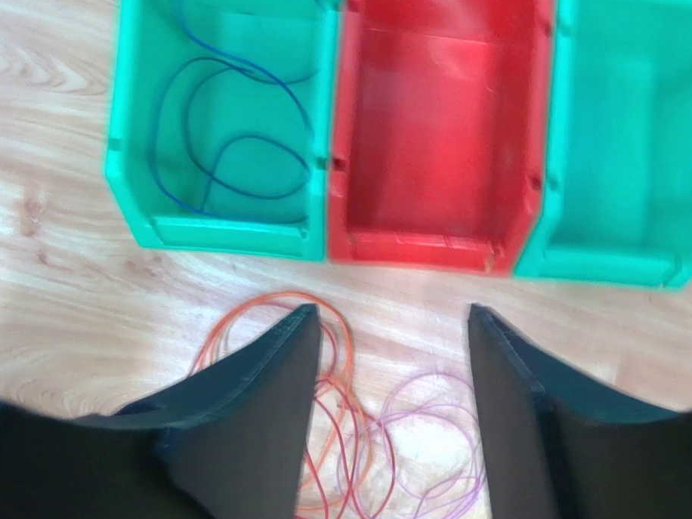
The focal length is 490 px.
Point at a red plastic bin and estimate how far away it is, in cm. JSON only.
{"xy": [445, 57], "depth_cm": 34.9}
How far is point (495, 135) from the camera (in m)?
0.35
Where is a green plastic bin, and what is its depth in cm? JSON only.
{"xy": [639, 220], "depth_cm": 35.5}
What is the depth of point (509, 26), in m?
0.34
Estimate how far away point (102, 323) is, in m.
0.34
